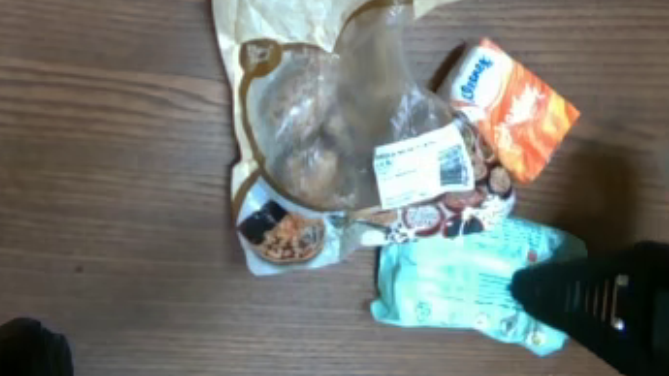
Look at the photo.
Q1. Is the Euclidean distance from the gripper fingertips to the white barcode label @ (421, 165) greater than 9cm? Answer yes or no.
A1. yes

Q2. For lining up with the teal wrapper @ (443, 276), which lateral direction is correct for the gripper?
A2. right

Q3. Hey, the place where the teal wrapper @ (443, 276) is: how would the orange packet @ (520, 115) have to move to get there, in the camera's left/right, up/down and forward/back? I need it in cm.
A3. left 4.4cm; down 8.8cm; back 0.8cm

